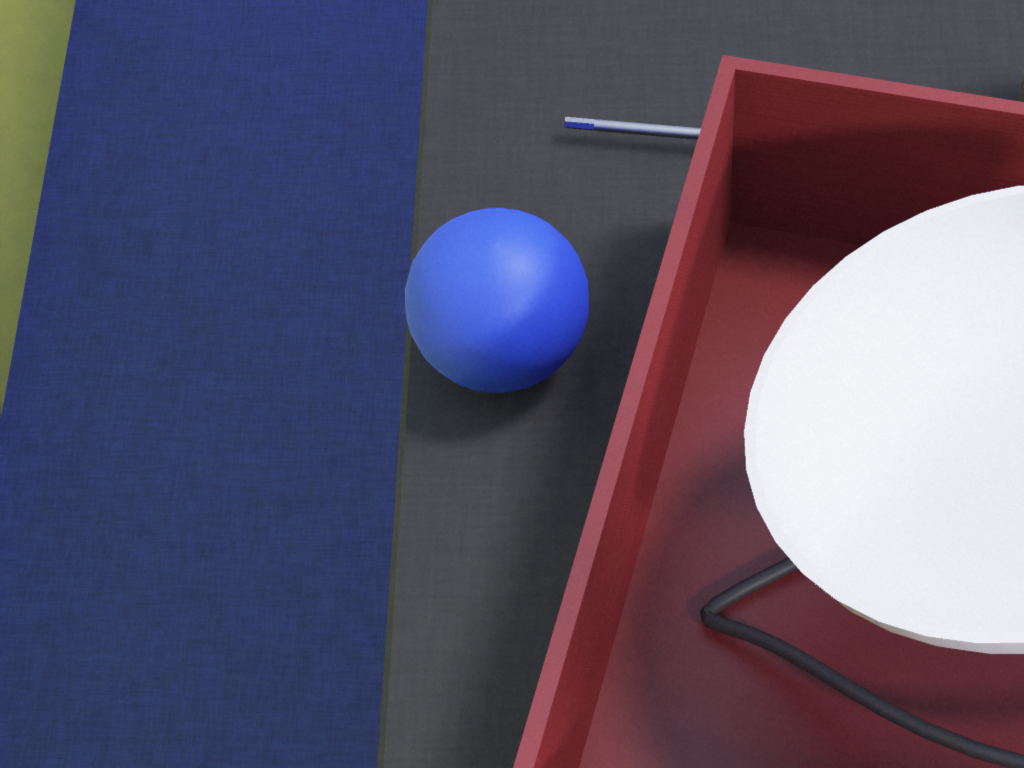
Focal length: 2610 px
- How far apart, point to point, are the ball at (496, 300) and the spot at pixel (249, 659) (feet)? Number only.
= 2.8
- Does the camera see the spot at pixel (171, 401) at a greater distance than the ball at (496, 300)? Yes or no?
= yes
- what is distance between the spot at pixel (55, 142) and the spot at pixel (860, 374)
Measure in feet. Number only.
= 4.0
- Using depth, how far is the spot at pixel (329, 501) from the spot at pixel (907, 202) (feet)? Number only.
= 2.9
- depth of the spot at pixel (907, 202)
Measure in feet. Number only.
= 2.7
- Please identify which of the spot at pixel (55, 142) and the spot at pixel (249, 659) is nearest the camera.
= spot at pixel (249, 659)
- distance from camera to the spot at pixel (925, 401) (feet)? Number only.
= 2.4
